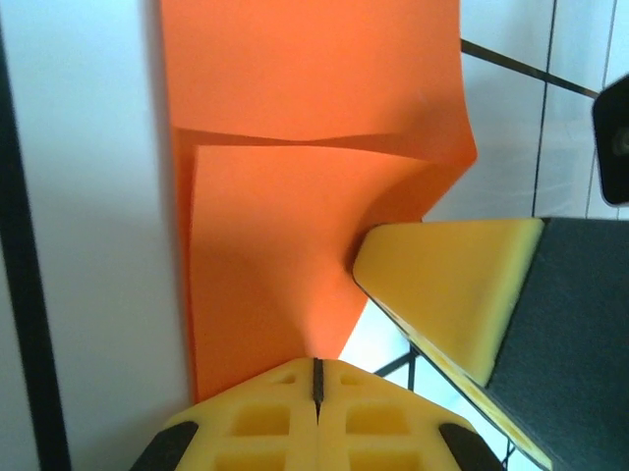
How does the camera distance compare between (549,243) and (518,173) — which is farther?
(518,173)

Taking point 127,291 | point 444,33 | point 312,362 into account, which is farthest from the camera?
point 444,33

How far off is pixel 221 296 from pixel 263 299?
1.0 cm

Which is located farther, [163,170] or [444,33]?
[444,33]

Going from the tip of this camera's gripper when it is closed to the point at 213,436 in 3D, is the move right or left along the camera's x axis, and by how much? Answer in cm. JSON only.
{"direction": "left", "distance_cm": 1.7}

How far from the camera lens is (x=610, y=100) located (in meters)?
0.127

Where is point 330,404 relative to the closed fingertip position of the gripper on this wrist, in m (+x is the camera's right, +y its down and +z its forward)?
(0.002, -0.004, -0.024)

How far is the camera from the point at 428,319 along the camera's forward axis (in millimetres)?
80

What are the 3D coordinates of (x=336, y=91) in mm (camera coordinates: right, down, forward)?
(6, -34, 90)

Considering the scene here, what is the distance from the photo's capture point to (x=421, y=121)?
114 millimetres

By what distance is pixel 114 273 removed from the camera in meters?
0.064

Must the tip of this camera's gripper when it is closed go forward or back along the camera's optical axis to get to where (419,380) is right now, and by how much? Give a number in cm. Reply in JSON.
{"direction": "forward", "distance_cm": 4.3}

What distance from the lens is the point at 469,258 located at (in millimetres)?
80

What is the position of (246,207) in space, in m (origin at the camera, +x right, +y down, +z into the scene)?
(-0.013, -0.006, 0.077)

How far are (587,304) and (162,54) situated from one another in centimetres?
8.9

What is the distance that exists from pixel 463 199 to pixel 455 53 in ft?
0.160

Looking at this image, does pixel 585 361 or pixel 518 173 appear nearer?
pixel 585 361

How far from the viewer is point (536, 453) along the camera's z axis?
8.1cm

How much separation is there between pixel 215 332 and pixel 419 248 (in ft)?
0.156

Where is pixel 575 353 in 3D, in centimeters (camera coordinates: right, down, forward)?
(4.9, 2.2, 7.2)

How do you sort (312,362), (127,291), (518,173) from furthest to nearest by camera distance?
(518,173), (312,362), (127,291)

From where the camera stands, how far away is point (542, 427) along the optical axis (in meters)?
0.071

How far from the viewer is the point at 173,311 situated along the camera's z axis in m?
0.072

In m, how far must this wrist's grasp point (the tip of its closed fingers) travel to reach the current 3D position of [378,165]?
0.055

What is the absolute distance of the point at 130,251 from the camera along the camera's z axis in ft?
0.213

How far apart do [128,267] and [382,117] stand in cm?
7.2

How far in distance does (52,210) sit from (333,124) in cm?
6.0
